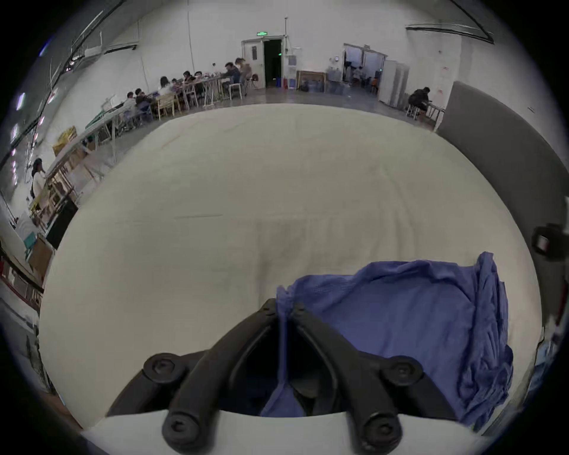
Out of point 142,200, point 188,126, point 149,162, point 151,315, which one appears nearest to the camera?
point 151,315

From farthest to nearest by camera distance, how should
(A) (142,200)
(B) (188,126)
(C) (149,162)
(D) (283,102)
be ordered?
(D) (283,102), (B) (188,126), (C) (149,162), (A) (142,200)

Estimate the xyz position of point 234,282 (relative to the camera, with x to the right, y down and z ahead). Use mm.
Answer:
(-64, 70, 202)

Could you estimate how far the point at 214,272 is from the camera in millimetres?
210

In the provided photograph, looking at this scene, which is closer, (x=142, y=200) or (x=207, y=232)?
(x=207, y=232)

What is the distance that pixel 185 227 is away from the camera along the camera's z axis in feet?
0.845

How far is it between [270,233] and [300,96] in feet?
17.542

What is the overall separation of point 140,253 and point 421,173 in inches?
27.75

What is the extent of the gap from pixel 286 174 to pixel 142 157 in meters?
0.611

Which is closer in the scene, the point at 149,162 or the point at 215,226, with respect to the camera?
the point at 215,226

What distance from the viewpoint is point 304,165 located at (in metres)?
0.362

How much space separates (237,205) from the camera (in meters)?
0.285

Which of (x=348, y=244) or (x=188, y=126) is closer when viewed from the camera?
(x=348, y=244)

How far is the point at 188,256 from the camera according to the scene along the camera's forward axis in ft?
0.732

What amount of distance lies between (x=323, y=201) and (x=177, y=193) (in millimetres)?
303

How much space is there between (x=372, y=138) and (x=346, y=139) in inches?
4.74

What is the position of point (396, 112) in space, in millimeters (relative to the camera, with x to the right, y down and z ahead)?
(3559, -3717, 3749)

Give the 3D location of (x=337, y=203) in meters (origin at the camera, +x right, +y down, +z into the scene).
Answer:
(0.093, -0.044, 0.286)

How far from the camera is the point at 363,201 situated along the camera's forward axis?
0.291 metres

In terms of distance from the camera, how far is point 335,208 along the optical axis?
280mm

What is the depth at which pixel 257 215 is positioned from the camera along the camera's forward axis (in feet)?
0.889

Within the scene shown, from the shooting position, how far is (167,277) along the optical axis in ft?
0.661

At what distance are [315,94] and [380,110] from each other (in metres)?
2.045
